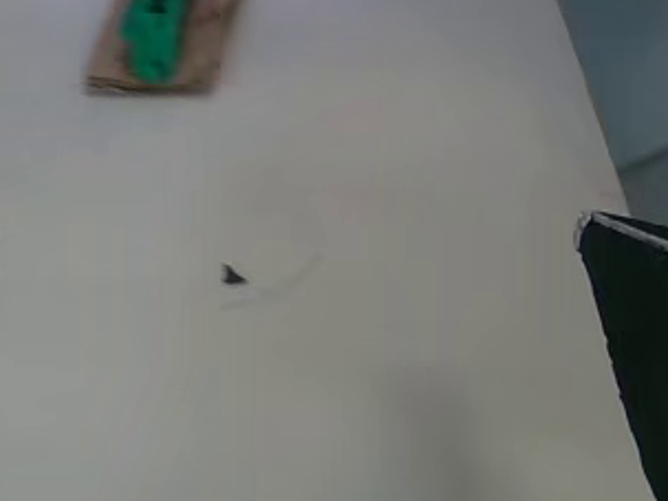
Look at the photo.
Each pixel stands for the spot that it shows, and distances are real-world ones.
Measured point to point, the point at column 444, row 464 and the point at column 89, row 20 are 5 inches apart.
A string stretched from the point at column 170, row 3 to the point at column 402, row 409 would measure 4 inches.
The distance from the camera to the point at column 164, row 96 is 7 inches.
Taking depth into account, the point at column 164, row 96 and the point at column 459, row 416 are 4 inches apart.
The picture puts the point at column 89, row 20 at a depth of 8 inches.
From the look of it, the point at column 402, row 409 is 5 inches from the camera.
From the lens, the point at column 170, row 3 is about 7 inches away.
From the lens, the point at column 444, row 464 is about 5 inches away.
